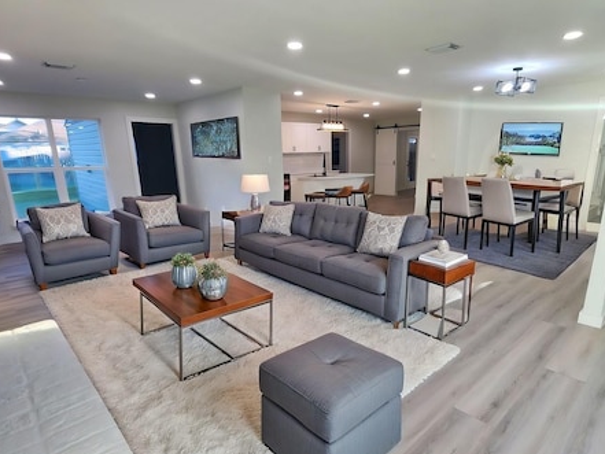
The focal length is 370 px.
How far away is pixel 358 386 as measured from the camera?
4.85 ft

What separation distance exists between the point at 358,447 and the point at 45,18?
12.7ft

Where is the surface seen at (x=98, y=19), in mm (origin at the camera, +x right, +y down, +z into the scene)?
(-1639, -1657, 3257)

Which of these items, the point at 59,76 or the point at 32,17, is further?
the point at 59,76

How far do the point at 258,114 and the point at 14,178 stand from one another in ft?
14.0

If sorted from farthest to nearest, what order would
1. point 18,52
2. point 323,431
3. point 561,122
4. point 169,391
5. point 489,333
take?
point 561,122, point 18,52, point 489,333, point 169,391, point 323,431

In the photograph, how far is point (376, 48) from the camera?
403cm

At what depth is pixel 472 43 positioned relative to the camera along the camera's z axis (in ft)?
12.6

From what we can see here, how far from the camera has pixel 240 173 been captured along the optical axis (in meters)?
6.56

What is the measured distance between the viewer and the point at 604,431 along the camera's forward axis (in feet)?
5.73

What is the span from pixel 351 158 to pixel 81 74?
7947 millimetres

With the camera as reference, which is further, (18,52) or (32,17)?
(18,52)

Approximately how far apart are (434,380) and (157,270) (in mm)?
3466

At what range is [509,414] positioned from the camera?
1888 mm

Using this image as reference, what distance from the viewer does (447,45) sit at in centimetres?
392

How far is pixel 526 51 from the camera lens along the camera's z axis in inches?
164

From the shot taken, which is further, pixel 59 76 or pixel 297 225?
pixel 59 76

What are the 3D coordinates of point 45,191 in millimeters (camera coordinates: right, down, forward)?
(-4585, -595, 7042)

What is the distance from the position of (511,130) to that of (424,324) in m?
5.77

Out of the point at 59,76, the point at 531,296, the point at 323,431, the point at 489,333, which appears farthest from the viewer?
the point at 59,76

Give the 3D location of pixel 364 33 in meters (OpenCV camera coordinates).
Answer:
(0.59, -1.78, 3.56)

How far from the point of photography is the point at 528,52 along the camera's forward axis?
13.9 feet

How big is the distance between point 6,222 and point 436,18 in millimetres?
7123
